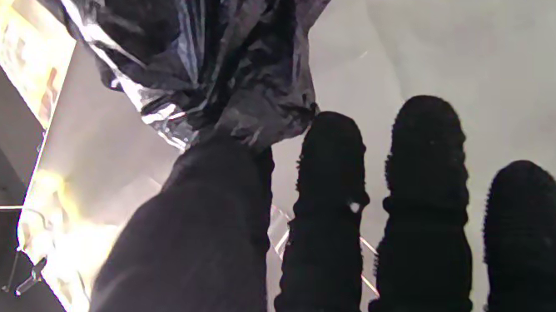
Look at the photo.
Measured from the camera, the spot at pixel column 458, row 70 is 52.8 centimeters away.
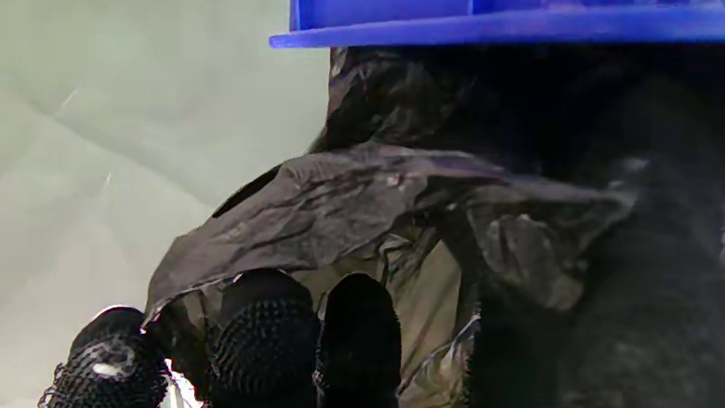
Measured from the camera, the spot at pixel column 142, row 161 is 51.8 centimeters away.
